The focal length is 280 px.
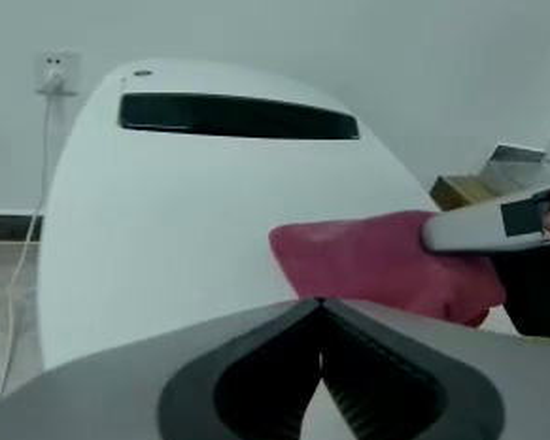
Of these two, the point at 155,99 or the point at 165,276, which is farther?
the point at 155,99

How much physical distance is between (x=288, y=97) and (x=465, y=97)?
2.689ft

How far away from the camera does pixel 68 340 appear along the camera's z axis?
0.141m

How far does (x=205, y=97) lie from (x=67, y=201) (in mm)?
166

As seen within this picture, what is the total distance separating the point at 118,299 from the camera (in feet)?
0.537

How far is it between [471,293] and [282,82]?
39.4cm

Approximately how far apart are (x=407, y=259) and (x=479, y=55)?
0.939 m

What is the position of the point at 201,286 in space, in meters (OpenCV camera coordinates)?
(-0.048, 0.043, 0.186)

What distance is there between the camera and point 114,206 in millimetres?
198

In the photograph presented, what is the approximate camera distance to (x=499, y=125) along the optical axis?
973mm

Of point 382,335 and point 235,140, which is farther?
point 235,140

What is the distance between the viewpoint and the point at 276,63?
54.5 cm

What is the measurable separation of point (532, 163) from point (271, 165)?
199.7cm

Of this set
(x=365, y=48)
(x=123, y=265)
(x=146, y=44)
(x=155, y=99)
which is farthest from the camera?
(x=365, y=48)

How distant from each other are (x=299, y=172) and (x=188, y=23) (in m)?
0.394

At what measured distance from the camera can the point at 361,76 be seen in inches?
24.60

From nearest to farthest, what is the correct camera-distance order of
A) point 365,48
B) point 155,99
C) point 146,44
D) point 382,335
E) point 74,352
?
point 382,335 < point 74,352 < point 155,99 < point 146,44 < point 365,48

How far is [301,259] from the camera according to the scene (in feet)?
0.653

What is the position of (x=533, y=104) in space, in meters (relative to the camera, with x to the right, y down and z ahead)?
(1.253, -0.514, 0.970)

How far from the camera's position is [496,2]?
55.0cm

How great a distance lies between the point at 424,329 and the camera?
84 millimetres

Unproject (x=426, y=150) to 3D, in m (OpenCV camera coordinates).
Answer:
(0.541, -0.239, 0.908)

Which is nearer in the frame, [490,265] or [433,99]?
[490,265]
